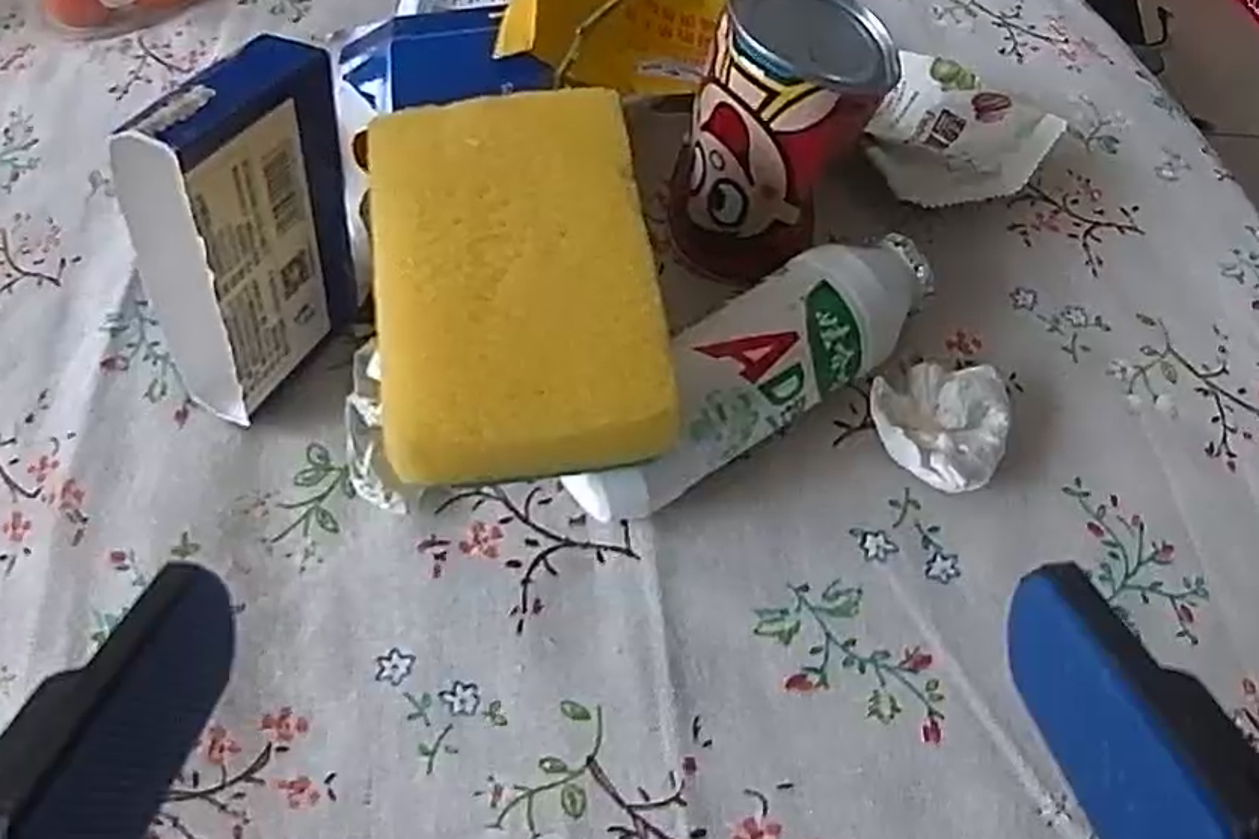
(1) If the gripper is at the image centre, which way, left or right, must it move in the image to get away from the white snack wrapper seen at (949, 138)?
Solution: left
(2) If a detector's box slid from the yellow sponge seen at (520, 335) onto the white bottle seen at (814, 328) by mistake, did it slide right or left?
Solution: right
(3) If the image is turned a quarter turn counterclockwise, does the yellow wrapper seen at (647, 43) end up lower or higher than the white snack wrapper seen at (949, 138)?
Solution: lower
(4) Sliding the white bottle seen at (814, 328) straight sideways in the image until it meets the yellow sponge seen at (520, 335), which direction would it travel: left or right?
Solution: left
